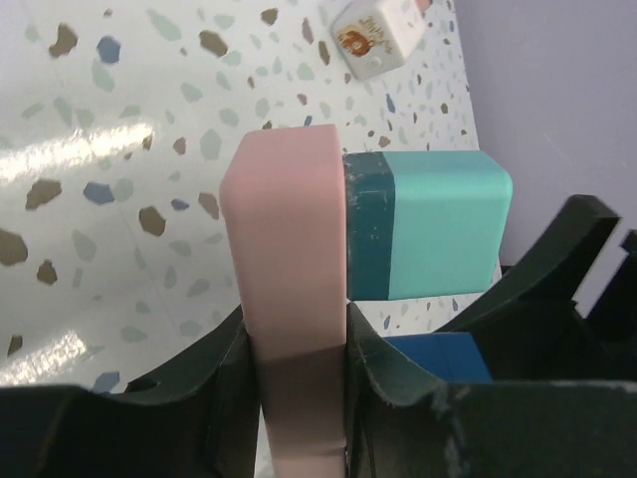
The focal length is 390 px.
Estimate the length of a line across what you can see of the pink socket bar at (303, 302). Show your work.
Actual size ≈ 2.5 cm
Endpoints: (242, 305), (345, 301)
Size in pixels = √((345 - 242)² + (305 - 301)²) = 103 px
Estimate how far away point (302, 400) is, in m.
0.11
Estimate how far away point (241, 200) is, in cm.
8.0
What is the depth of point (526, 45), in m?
0.52
